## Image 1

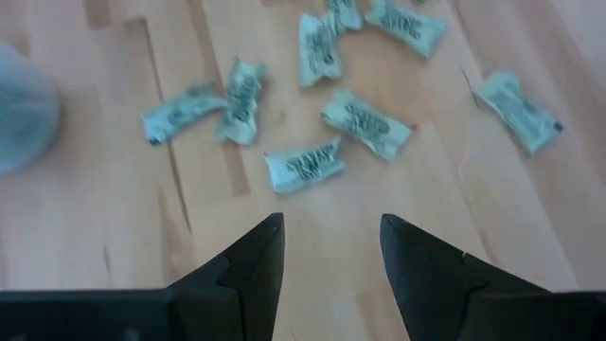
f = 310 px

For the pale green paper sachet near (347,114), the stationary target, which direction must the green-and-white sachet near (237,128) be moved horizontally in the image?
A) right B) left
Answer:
A)
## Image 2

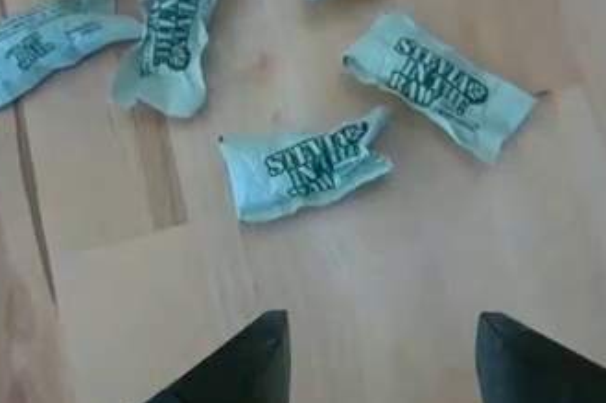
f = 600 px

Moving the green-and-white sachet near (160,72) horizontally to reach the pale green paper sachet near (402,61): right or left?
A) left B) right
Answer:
B)
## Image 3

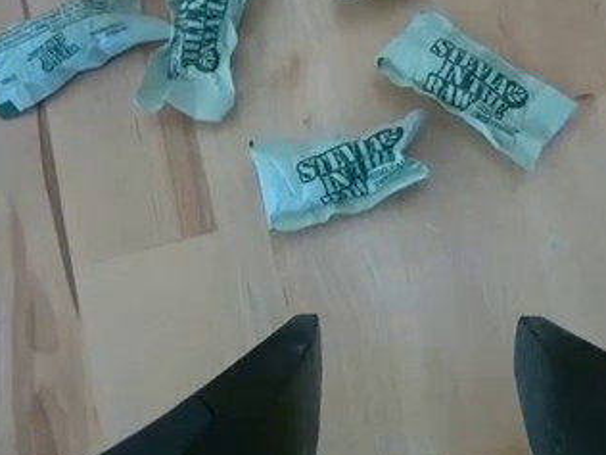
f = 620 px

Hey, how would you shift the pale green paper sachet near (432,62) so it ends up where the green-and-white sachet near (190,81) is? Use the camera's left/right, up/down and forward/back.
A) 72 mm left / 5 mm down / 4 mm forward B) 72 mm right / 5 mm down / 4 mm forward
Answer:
A)
